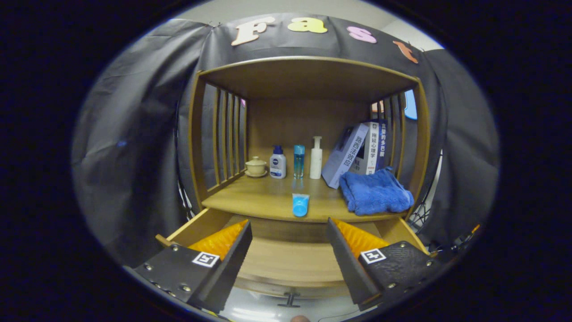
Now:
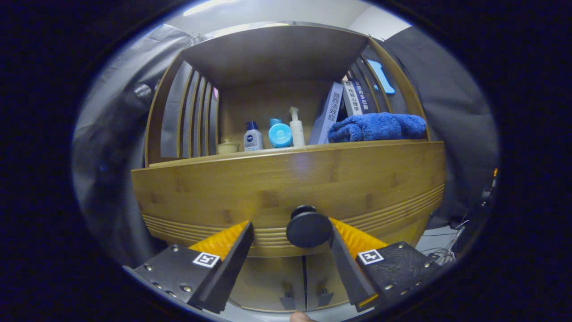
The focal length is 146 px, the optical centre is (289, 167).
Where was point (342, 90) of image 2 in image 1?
[366, 133]
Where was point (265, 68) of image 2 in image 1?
[296, 89]
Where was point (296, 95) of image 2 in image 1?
[324, 117]
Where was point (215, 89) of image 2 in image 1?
[242, 100]
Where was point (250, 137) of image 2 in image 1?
[275, 160]
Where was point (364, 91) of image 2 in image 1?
[387, 136]
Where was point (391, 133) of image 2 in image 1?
[376, 212]
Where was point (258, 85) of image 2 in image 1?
[287, 100]
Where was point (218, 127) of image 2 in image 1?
[246, 140]
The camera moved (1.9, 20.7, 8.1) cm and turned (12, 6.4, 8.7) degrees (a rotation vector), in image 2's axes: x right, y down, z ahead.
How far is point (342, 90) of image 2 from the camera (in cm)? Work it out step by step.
Same point in image 1: (366, 133)
Lens distortion: too large to triangulate
Estimated depth ≈ 37.9 cm
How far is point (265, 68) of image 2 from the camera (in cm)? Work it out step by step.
Same point in image 1: (296, 89)
Lens distortion: too large to triangulate
Estimated depth ≈ 41.2 cm
